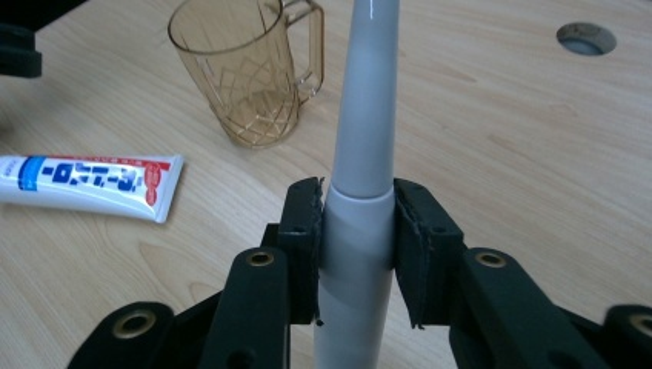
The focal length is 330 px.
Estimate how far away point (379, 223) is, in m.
0.088
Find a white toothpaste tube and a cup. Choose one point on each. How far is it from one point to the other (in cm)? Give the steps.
White toothpaste tube: pixel (106, 185), depth ≈ 25.3 cm
Cup: pixel (226, 33), depth ≈ 25.2 cm
Difference in the image plane ≈ 14.8 cm
Depth difference = 25.3 − 25.2 = 0.1 cm
Distance = √(difference in the image plane² + depth difference²) = √(14.8² + 0.1²) = 14.8 cm
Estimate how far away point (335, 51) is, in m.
0.337
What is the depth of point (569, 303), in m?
0.200
